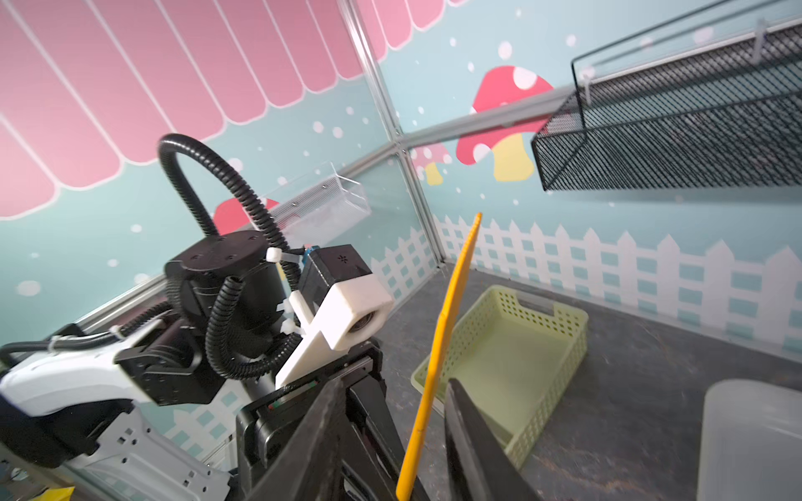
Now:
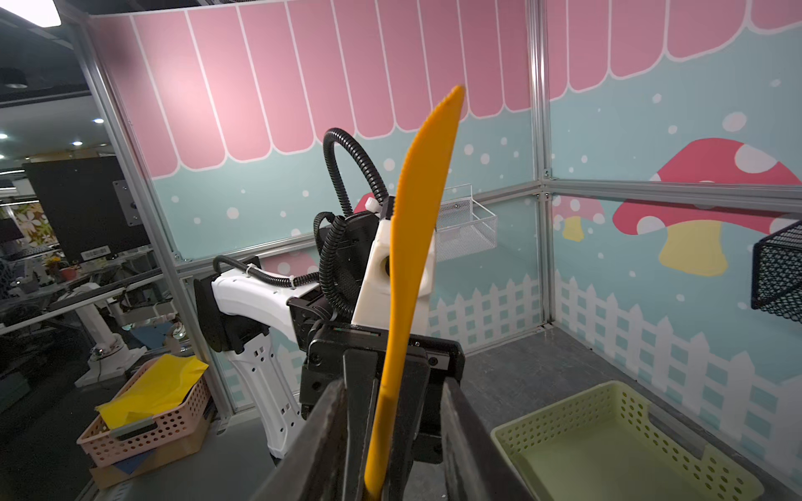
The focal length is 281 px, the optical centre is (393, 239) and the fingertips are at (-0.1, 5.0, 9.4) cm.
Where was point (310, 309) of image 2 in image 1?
[148, 354]
